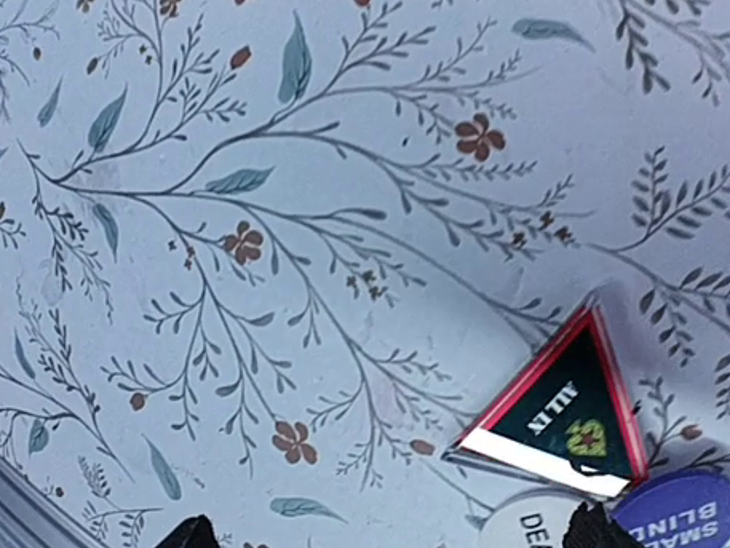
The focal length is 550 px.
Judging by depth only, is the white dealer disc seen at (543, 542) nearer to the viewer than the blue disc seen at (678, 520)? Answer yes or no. No
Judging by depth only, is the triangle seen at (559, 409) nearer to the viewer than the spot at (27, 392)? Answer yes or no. Yes
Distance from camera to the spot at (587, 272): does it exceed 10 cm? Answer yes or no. Yes
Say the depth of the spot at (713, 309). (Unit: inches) Depth: 5.3 in.
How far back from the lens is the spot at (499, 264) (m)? Somewhere near 0.157 m.
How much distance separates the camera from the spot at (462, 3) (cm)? Maybe 15.1 cm.
